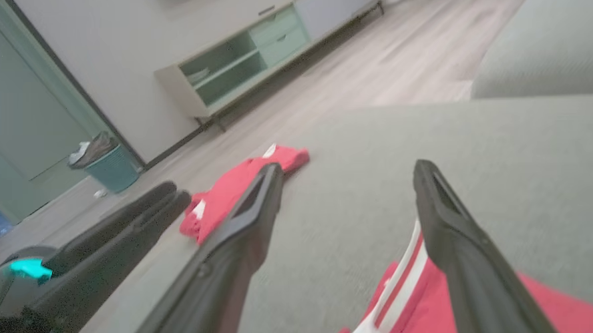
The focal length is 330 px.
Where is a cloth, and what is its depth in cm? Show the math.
Position in the image: (211, 205)
Opposite edges: (180, 231), (289, 148)
Span in pixels = √((289 − 180)² + (231 − 148)²) = 137 px
True span ≈ 19.1 cm
Depth = focal length × true span ÷ span in pixels = 330 × 19.1 ÷ 137 = 46.0 cm
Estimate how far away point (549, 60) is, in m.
0.493
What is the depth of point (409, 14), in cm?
269.4
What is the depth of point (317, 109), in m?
1.744
